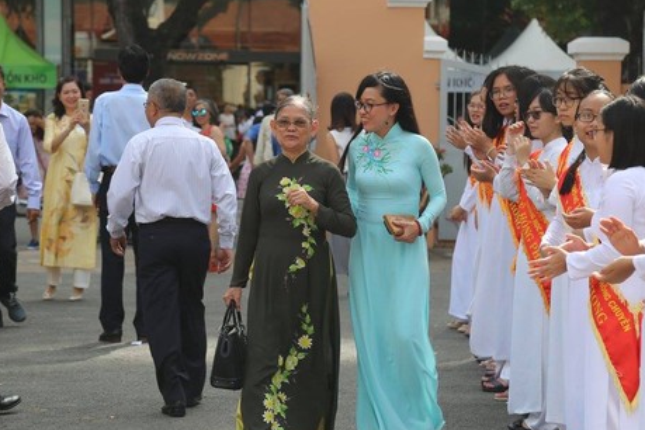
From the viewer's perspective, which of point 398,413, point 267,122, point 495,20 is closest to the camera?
point 398,413

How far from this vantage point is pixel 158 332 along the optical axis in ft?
31.6

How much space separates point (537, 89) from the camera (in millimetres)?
9501

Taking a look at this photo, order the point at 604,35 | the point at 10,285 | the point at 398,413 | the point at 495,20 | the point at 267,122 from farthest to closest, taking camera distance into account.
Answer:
the point at 495,20
the point at 604,35
the point at 267,122
the point at 10,285
the point at 398,413

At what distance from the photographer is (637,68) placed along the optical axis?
2633cm

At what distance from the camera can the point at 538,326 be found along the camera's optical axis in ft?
29.5

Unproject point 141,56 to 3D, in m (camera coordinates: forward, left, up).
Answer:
(12.07, 1.28, 1.12)

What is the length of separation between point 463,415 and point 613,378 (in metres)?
2.92

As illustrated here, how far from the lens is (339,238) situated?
871cm

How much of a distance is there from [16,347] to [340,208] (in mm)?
4671

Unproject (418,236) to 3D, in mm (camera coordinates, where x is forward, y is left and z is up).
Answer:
(8461, -475, -108)

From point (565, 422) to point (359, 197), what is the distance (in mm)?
1542

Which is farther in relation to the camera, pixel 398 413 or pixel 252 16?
pixel 252 16

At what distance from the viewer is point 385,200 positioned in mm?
8479

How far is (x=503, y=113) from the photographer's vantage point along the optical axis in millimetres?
10139

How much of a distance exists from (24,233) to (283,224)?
14.6m

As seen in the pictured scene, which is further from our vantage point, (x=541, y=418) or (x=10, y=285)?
(x=10, y=285)

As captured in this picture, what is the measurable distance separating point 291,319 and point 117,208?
6.21ft

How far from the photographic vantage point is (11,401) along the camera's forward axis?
979 centimetres

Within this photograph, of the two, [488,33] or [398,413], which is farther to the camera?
[488,33]

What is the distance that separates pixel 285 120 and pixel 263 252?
65cm

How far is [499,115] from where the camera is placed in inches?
410

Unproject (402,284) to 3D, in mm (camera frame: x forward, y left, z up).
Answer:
(8435, -397, -344)
